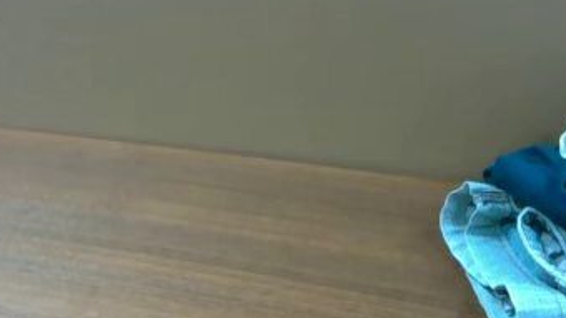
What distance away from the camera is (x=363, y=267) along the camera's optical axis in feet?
1.51

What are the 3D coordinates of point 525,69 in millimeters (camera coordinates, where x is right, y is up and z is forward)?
(250, 92, 554)

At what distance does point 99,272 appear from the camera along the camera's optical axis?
0.45m

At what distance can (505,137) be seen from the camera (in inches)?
23.15

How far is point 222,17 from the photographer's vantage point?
1.995ft

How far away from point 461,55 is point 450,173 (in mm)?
137

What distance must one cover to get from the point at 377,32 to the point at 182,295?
1.105ft

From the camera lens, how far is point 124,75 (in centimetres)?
66.9

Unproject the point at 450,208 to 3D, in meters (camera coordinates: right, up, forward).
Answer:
(0.150, -0.045, 0.482)

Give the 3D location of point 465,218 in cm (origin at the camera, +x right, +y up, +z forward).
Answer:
(16.3, -5.4, 47.9)

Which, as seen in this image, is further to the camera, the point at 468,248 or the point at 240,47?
the point at 240,47

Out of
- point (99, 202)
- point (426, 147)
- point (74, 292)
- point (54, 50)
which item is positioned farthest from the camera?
point (54, 50)

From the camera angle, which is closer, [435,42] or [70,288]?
[70,288]

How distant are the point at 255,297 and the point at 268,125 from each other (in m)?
0.27

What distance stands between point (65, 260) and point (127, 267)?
0.06 meters

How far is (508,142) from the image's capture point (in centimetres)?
59.0

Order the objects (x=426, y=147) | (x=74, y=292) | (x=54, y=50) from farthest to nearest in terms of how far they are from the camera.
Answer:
(x=54, y=50) → (x=426, y=147) → (x=74, y=292)

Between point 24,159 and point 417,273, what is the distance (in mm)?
479

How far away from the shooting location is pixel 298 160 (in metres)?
0.66

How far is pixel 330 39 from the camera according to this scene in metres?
0.59

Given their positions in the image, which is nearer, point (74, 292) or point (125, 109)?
point (74, 292)

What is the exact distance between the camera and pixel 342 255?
0.48 m

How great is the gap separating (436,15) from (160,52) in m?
0.32
